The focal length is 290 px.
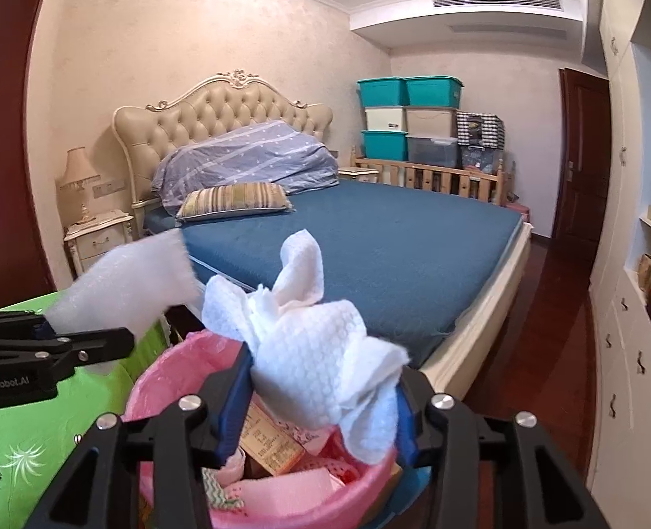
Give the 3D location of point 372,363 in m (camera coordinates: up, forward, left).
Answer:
(-0.033, 0.095, -0.016)

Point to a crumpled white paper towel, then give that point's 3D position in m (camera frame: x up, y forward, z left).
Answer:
[316,342], at (-0.027, 0.102, 0.003)

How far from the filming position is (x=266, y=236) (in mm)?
1068

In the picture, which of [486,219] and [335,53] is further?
[335,53]

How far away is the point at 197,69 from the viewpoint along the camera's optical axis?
71.24 inches

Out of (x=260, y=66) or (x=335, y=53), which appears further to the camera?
(x=335, y=53)

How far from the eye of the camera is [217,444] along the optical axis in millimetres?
61

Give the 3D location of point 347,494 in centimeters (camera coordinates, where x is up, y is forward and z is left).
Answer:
(-14.0, 13.9, -1.5)

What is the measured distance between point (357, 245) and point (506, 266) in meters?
0.63

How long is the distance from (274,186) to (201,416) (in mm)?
1478

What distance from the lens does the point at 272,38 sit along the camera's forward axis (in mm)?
2178

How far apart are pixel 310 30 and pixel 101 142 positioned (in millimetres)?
2383

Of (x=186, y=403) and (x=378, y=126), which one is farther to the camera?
(x=378, y=126)

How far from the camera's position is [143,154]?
1642 mm

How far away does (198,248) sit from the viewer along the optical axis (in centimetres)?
109.1

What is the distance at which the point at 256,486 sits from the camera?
0.22 meters

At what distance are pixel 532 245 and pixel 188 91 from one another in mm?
3699

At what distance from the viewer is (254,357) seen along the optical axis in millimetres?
104
